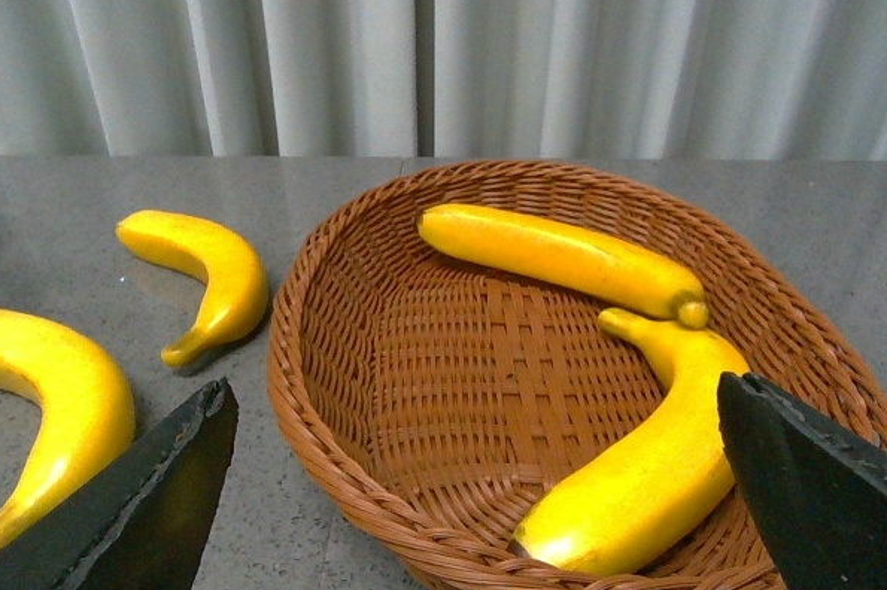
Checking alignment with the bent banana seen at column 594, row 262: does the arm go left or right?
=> My answer: right.
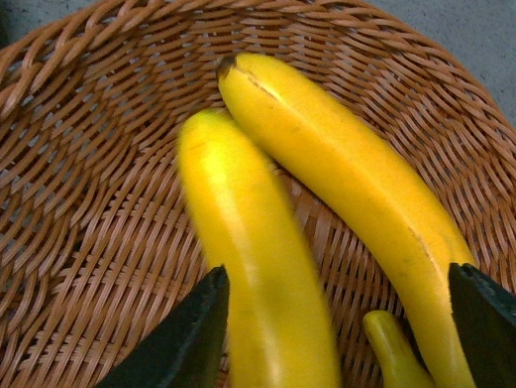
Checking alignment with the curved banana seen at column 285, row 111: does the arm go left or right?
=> My answer: left.
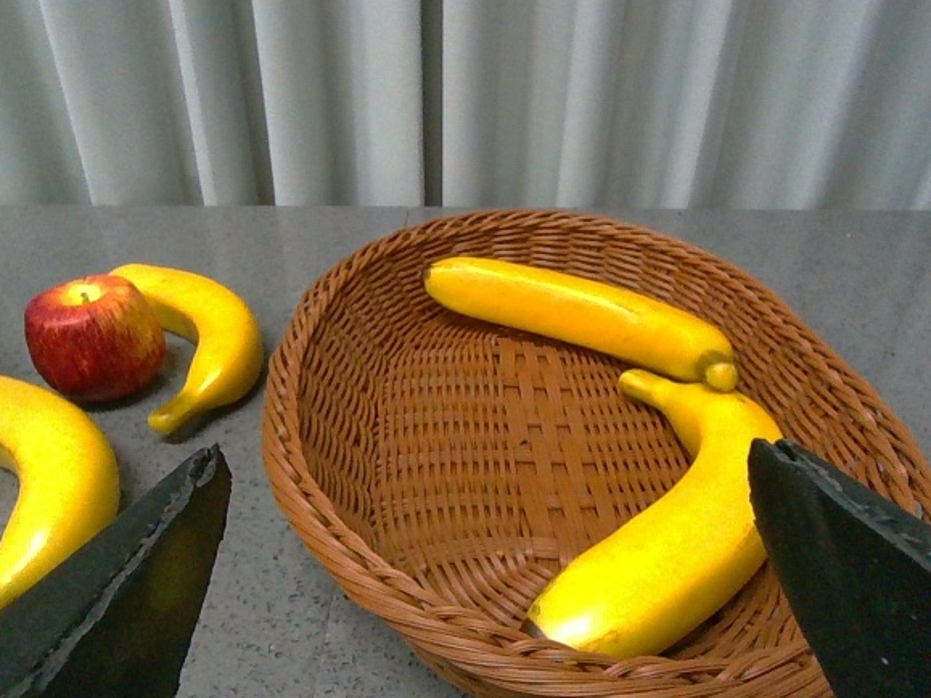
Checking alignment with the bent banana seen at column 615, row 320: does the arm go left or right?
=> My answer: right.
